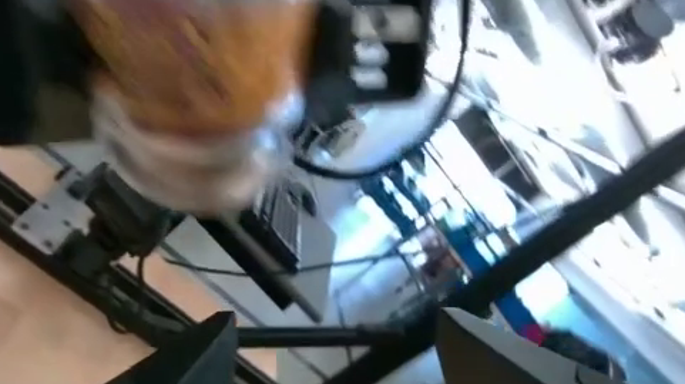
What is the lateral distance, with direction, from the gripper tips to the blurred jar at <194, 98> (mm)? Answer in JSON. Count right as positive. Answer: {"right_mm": -27}
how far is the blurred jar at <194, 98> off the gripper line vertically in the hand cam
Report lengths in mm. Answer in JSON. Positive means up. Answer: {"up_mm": 52}
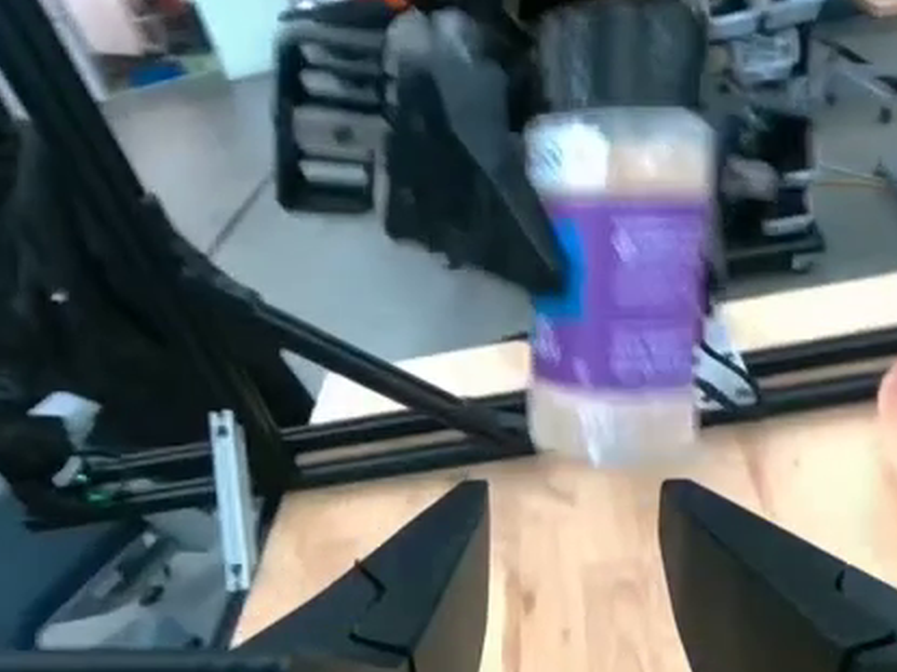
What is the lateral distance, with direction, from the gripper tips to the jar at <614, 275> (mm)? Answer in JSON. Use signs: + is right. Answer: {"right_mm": 16}
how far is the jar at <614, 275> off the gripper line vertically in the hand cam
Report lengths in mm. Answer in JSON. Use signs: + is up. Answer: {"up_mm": 21}
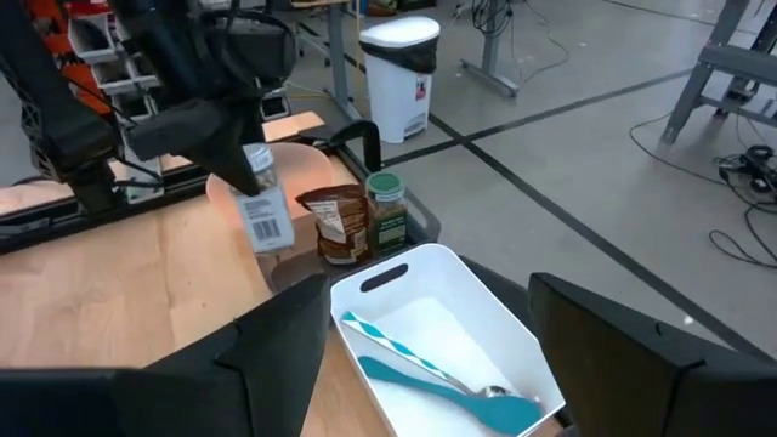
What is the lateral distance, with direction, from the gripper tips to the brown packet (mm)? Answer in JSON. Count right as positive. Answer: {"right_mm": -71}
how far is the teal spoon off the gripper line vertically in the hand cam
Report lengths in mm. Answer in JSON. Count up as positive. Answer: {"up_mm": -221}
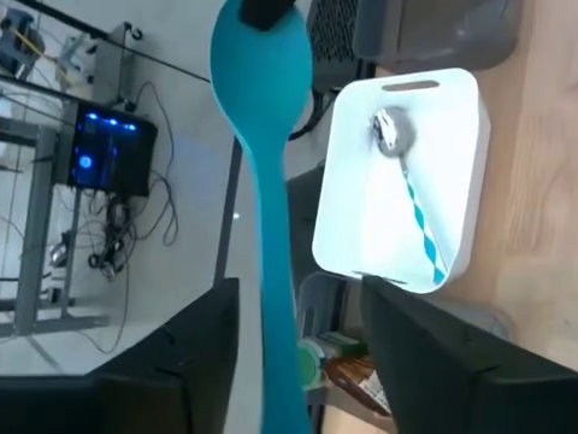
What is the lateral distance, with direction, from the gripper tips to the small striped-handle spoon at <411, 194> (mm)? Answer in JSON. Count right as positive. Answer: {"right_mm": 143}
